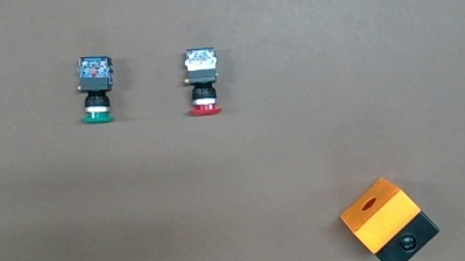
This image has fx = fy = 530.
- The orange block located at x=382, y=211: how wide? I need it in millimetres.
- Best guess: 72 mm.
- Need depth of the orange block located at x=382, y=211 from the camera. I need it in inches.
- 22.8 in from the camera.
